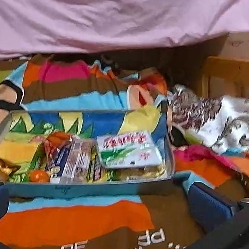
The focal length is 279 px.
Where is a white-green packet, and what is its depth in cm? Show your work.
Pixel: (129, 150)
Edges: (98, 154), (158, 147)
Span in pixels = √((158 − 98)² + (154 − 147)²) = 60 px
Real span ≈ 9.9 cm
Depth = focal length × real span / span in pixels = 279 × 9.9 / 60 = 46.0 cm
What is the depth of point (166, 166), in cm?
44.7
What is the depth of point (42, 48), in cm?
78.8
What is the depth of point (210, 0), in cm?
66.6
